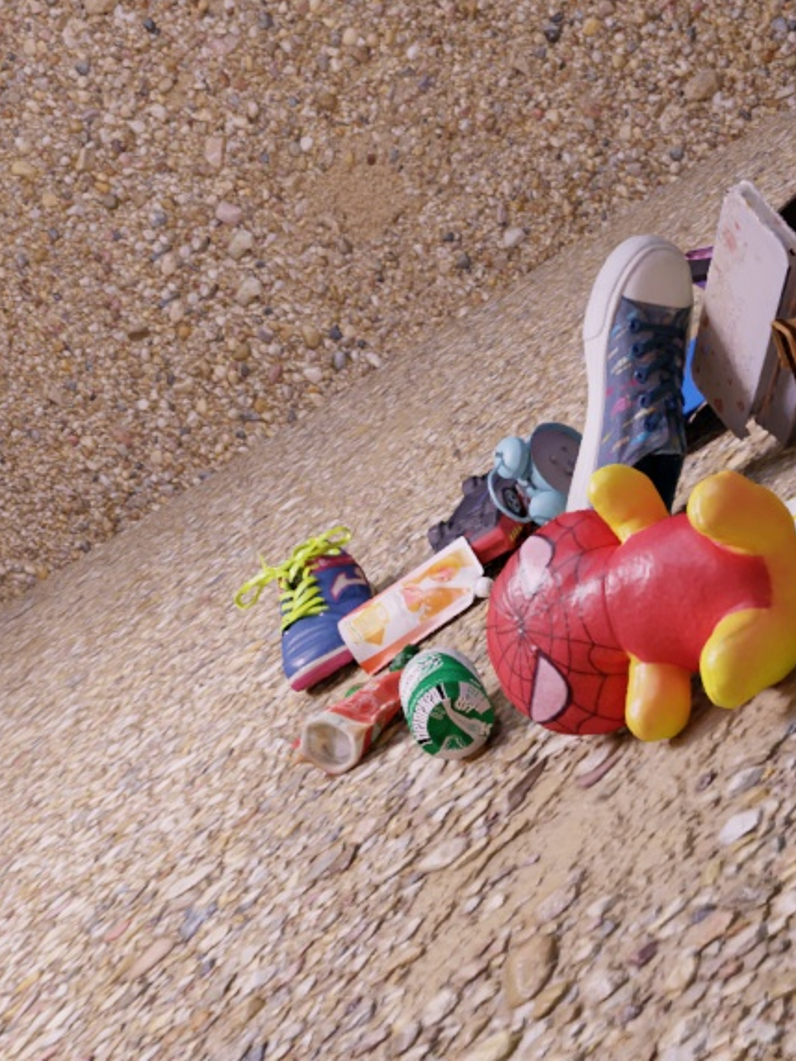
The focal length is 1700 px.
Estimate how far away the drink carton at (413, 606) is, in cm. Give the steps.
Edges: (349, 651), (479, 562)
True size across the view ~ 12.7 cm
Size in pixels = sqrt((479 - 349)**2 + (651 - 562)**2) = 158 px
Distance from the camera = focal length * true size / size in pixels = 1700 * 12.7 / 158 = 136.6 cm
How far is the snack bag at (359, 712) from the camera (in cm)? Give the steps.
Edges: (300, 732), (415, 651)
True size across the view ~ 10.2 cm
Size in pixels = sqrt((415 - 300)**2 + (732 - 651)**2) = 141 px
Distance from the camera = focal length * true size / size in pixels = 1700 * 10.2 / 141 = 123.0 cm
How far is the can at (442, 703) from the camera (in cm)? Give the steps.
Edges: (447, 648), (447, 759)
True size across the view ~ 7.0 cm
Size in pixels = 759 - 648 = 111 px
Distance from the camera = focal length * true size / size in pixels = 1700 * 7.0 / 111 = 107.2 cm
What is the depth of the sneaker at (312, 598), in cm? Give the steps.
Edges: (235, 603), (351, 531)
True size across the view ~ 11.8 cm
Size in pixels = sqrt((351 - 235)**2 + (603 - 531)**2) = 137 px
Distance from the camera = focal length * true size / size in pixels = 1700 * 11.8 / 137 = 146.4 cm
